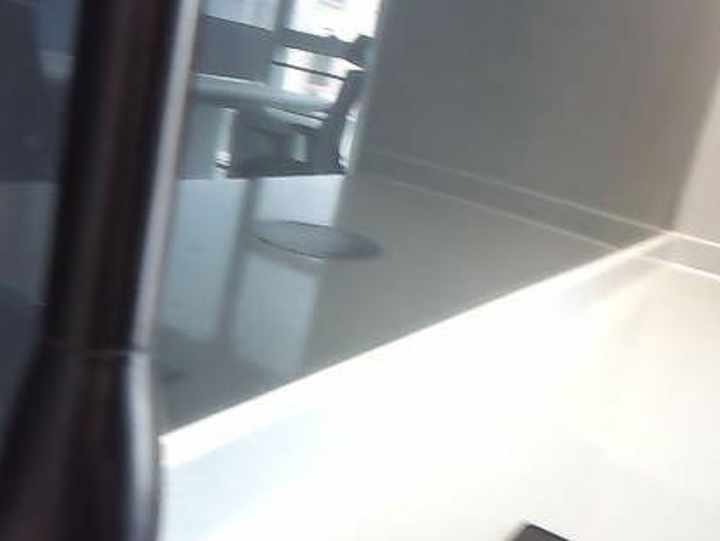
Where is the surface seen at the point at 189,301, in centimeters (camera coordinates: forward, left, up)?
(35.1, 7.4, -1.3)

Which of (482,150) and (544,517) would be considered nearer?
(544,517)

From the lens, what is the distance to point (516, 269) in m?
0.678

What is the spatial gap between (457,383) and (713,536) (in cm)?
20.5

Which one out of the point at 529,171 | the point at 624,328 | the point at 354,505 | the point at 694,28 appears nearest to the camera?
the point at 354,505

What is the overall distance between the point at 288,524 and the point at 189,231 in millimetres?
154

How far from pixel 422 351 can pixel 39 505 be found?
0.359m

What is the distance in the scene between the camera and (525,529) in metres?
0.405

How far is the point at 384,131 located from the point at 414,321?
15.0 centimetres

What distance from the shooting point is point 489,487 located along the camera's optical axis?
452 mm

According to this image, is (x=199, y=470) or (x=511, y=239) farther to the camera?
(x=511, y=239)

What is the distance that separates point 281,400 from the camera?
41.4 centimetres

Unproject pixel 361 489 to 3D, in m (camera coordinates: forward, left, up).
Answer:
(0.429, -0.001, -0.119)

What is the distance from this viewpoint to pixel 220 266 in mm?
360

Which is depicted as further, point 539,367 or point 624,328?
point 624,328

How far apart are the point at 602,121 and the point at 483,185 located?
254 mm

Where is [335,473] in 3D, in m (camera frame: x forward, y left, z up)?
(0.441, 0.014, -0.114)

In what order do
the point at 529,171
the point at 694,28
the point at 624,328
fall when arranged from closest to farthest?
the point at 529,171
the point at 624,328
the point at 694,28

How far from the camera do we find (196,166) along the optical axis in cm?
33.0

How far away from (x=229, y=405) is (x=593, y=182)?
0.532 metres

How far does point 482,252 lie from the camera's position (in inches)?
23.77

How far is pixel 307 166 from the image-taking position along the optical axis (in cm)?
39.1

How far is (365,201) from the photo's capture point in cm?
44.3
